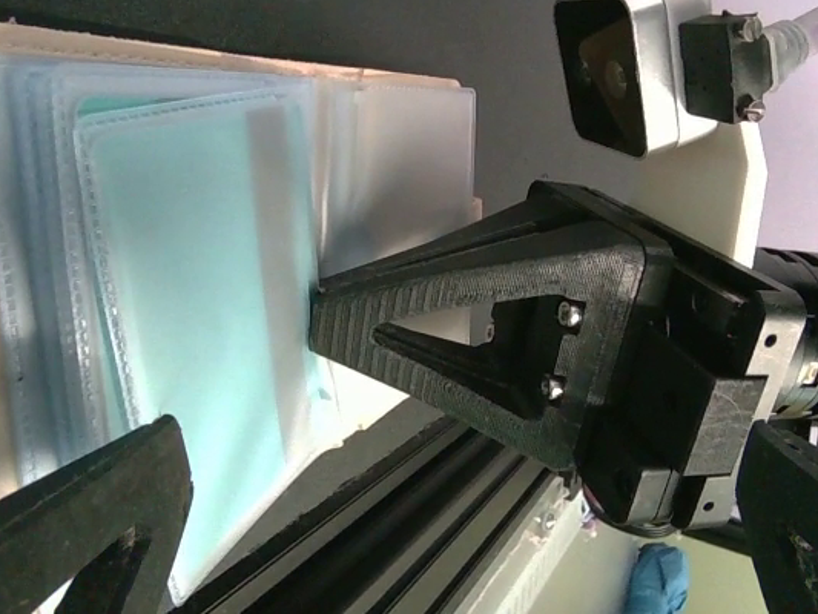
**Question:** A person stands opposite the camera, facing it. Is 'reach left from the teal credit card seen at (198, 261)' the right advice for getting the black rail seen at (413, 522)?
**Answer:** yes

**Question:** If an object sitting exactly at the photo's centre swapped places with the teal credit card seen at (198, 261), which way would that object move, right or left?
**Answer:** left

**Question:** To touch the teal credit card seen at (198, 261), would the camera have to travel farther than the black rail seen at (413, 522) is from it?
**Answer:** no

